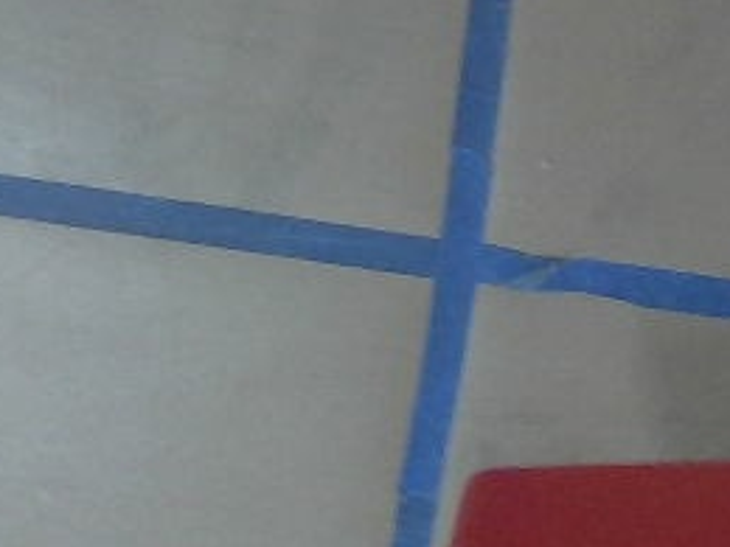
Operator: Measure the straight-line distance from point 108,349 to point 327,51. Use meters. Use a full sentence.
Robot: A straight line from point 108,349 to point 327,51 would be 0.090 meters long.
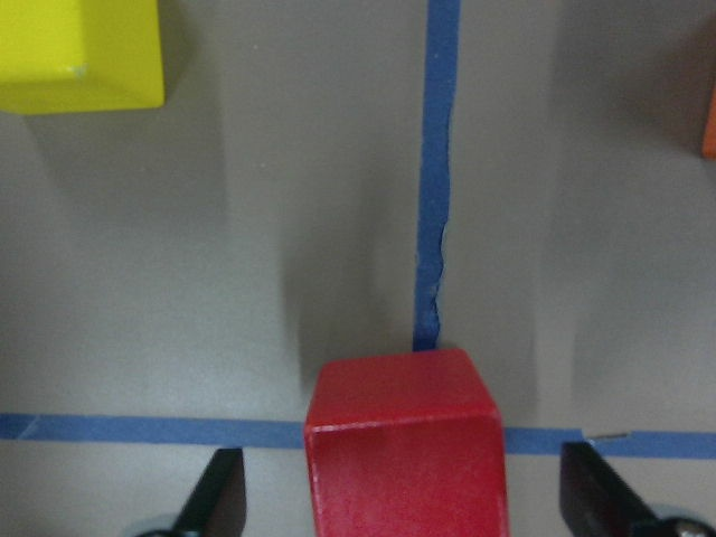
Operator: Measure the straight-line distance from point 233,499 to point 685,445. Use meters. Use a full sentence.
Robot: A straight line from point 233,499 to point 685,445 would be 0.152 meters long.
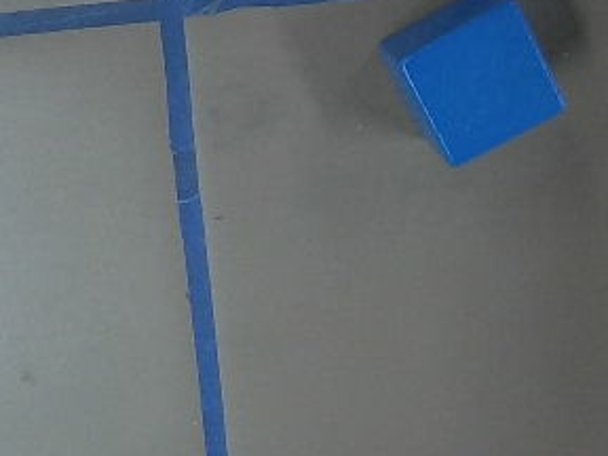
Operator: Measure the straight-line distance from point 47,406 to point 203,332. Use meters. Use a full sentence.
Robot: A straight line from point 47,406 to point 203,332 would be 0.081 meters long.
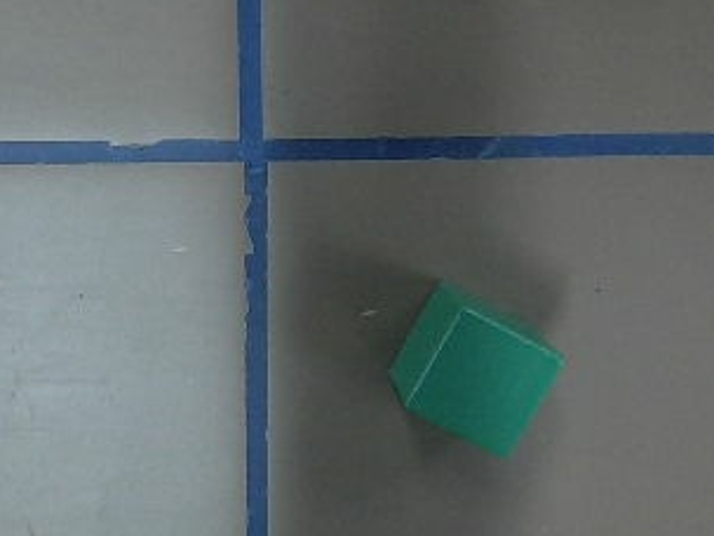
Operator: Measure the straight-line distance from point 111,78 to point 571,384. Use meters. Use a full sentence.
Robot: A straight line from point 111,78 to point 571,384 would be 0.249 meters long.
